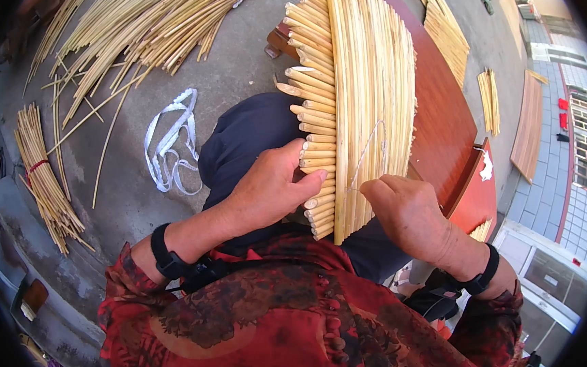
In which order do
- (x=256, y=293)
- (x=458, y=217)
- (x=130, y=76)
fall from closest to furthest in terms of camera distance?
(x=256, y=293) < (x=130, y=76) < (x=458, y=217)

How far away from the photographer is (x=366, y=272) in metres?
0.381

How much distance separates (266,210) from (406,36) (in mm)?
568

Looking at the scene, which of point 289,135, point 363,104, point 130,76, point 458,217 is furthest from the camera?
point 458,217

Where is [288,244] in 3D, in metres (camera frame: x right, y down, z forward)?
(-0.008, 0.095, 0.315)

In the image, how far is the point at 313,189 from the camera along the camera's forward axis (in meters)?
0.211

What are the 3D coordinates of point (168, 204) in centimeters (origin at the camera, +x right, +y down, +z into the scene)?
(-41.6, 7.4, 61.3)

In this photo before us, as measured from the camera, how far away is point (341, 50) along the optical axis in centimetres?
22.8

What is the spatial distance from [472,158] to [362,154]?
0.829 meters

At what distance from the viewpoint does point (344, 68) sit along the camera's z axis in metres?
0.235

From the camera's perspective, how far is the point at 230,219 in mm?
196

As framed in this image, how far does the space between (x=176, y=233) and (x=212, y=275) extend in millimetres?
68

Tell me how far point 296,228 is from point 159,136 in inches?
20.16

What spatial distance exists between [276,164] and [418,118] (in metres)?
0.590

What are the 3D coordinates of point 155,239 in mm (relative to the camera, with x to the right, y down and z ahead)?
(-156, 66, 195)

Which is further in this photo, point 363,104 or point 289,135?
point 363,104

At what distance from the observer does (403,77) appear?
40.0 centimetres

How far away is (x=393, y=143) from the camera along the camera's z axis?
15.73 inches

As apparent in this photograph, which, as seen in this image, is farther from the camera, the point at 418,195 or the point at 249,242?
the point at 249,242

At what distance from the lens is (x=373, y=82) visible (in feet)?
0.987

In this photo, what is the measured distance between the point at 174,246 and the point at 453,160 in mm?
934

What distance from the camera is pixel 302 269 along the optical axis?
0.247 m

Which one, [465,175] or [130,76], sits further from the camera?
[465,175]
